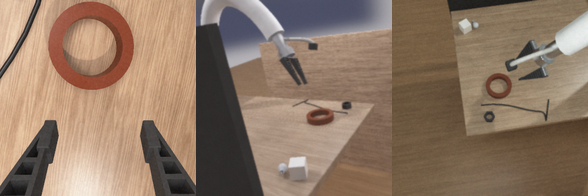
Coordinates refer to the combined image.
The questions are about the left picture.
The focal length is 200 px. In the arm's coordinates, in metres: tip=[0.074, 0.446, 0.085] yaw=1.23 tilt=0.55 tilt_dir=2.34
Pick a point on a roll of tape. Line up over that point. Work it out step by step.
Roll of tape: at (117, 32)
Going straight down, the gripper lands at: (72, 91)
Error right in the picture ≈ 0.055 m
Error up in the picture ≈ 0.078 m
Picture right, in the arm's axes = (cos(yaw), sin(yaw)) = (cos(1.23), sin(1.23)) = (0.334, 0.942)
Picture up, in the arm's axes = (-sin(yaw), cos(yaw)) = (-0.942, 0.334)
Move = error right * picture right + error up * picture up = 0.055 * (0.334, 0.942) + 0.078 * (-0.942, 0.334) = (-0.055, 0.078) m
New position = tip + move = (0.074, 0.446) + (-0.055, 0.078) = (0.019, 0.524) m
Length of the move = sqrt((-0.055)^2 + 0.078^2) = 0.095 m
Lined up to begin with (within 0.02 m)? 0.095 >= 0.02, so no
